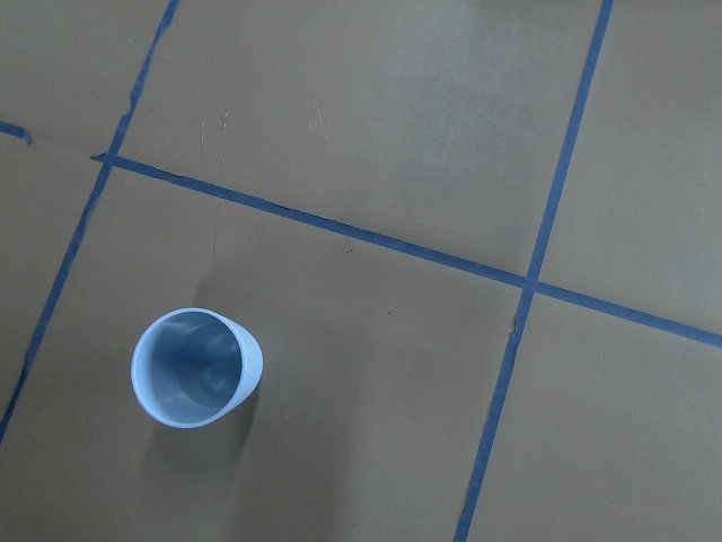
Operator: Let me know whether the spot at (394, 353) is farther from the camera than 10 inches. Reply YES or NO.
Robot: YES.
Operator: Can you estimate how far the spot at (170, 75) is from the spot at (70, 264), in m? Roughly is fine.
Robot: I get 0.20 meters.
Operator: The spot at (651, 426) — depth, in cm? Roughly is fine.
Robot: 43 centimeters from the camera.
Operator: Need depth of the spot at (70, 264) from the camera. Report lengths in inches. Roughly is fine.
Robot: Around 18 inches.
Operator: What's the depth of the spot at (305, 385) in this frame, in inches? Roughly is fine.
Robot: Approximately 18 inches.
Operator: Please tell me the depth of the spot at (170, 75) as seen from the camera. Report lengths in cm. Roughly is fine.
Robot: About 49 centimeters.
